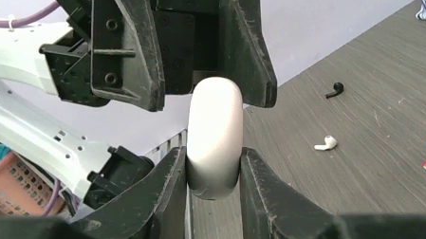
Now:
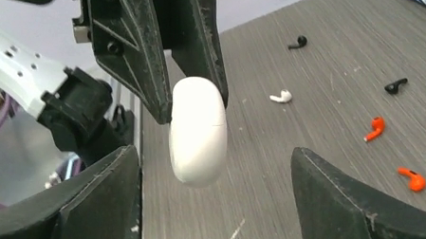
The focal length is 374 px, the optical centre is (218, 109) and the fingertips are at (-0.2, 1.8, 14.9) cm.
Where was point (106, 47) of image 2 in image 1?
[104, 79]
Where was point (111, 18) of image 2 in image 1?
[113, 45]
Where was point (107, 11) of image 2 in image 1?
[110, 40]
